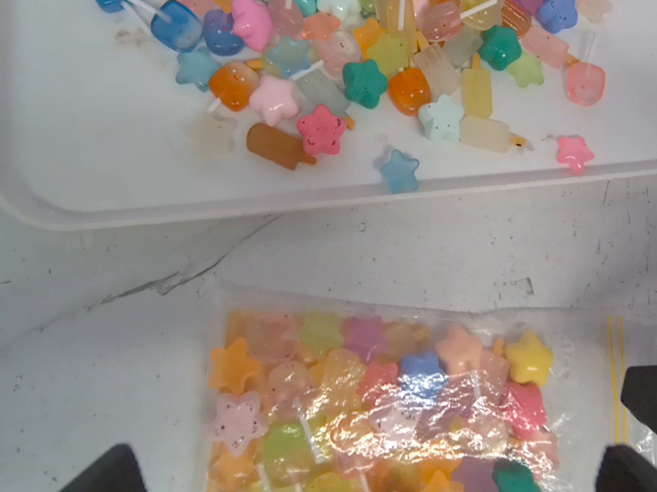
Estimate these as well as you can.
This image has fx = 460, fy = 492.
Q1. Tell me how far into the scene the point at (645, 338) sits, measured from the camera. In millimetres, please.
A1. 233 millimetres

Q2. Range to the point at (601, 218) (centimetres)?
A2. 24.1 centimetres

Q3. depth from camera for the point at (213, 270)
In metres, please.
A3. 0.220 metres

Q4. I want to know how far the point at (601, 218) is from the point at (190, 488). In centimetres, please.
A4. 23.8 centimetres

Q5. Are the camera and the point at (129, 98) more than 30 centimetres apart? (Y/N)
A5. N

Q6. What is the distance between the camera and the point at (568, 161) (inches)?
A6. 9.4 inches

